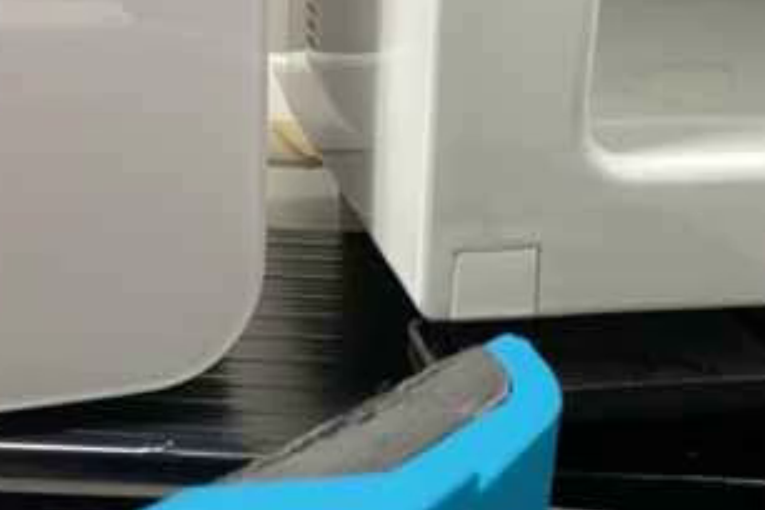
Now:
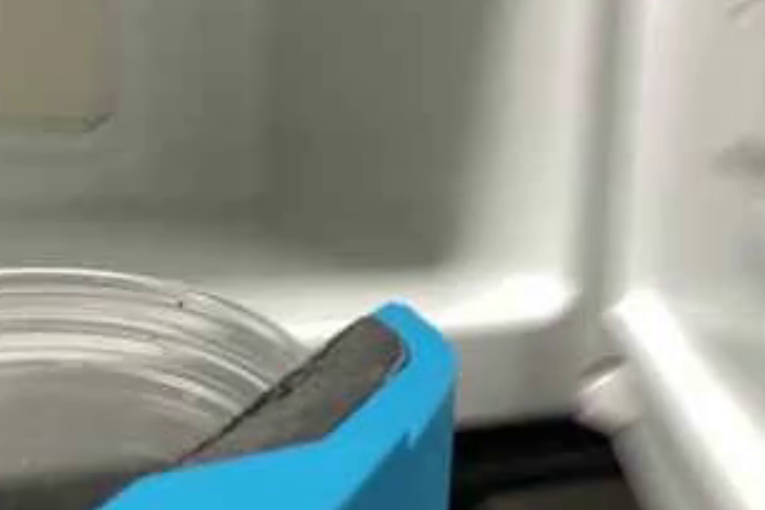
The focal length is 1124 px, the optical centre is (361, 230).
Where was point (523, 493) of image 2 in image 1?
out of view
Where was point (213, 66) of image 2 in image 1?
out of view
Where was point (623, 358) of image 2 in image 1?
out of view
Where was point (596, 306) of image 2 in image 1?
out of view
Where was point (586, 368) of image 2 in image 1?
out of view
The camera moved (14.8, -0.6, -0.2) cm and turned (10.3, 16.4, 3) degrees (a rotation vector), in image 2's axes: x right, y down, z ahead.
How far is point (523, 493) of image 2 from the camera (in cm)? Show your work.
In image 1: out of view, so can't triangulate
Estimated depth ≈ 34.5 cm
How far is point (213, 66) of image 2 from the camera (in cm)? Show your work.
In image 1: out of view, so can't triangulate
Estimated depth ≈ 57.1 cm
